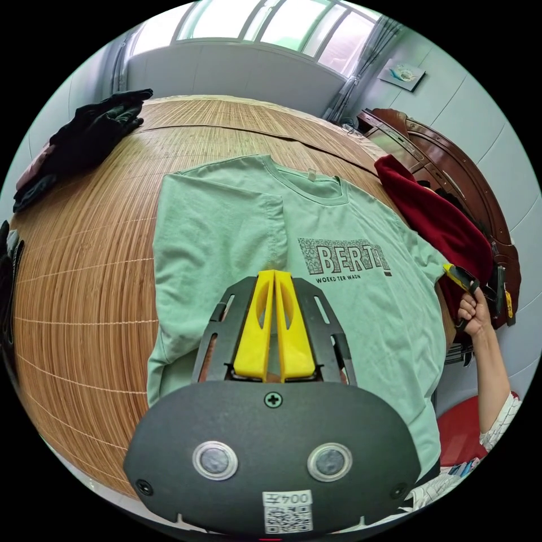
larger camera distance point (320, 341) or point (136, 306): Point (136, 306).
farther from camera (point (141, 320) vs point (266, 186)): Point (266, 186).
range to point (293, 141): 46.5 centimetres.
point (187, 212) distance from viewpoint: 19.6 centimetres.
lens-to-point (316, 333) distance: 7.5 centimetres.
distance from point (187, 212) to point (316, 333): 22.2 centimetres.
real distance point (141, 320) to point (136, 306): 1.8 centimetres.
